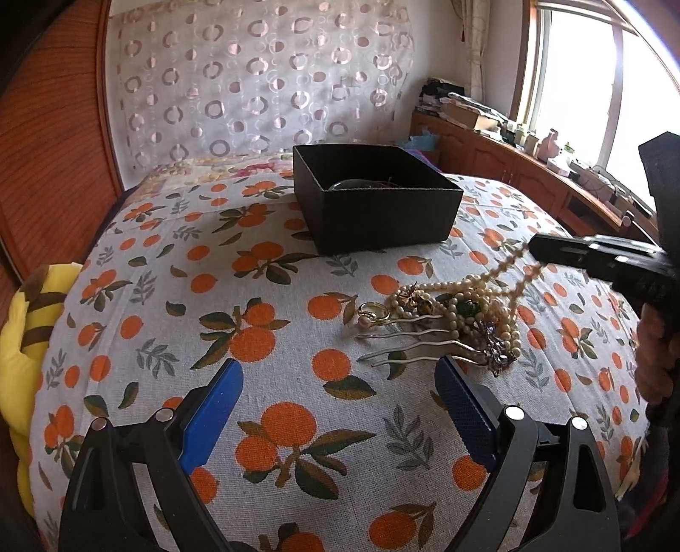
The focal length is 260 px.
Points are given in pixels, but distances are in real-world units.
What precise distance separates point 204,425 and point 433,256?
21.2cm

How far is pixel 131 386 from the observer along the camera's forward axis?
0.371ft

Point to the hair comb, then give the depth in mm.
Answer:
(439,344), 156 mm

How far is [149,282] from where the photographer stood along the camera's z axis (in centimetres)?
17.4

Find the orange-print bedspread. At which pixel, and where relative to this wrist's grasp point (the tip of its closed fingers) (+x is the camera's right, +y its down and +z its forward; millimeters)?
[264,297], offset (-51, -29, 43)

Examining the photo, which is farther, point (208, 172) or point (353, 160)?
point (208, 172)

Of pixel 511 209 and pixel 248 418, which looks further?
pixel 511 209

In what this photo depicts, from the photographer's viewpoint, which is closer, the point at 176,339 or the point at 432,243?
the point at 176,339

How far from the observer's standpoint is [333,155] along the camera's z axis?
0.863 feet

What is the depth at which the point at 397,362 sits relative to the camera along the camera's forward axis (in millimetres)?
146

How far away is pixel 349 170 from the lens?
279 millimetres

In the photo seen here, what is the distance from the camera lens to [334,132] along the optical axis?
1.82 metres

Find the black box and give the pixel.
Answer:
(374,204)

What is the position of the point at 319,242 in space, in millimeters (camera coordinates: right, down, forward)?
(-15, -36, 199)

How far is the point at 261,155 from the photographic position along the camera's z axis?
1188mm

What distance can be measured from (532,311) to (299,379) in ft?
0.65

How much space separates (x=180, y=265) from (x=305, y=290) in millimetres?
112

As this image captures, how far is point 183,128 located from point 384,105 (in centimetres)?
158.8

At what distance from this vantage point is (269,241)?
0.717 ft

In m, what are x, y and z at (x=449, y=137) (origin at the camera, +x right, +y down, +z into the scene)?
(0.795, -1.102, 1.552)
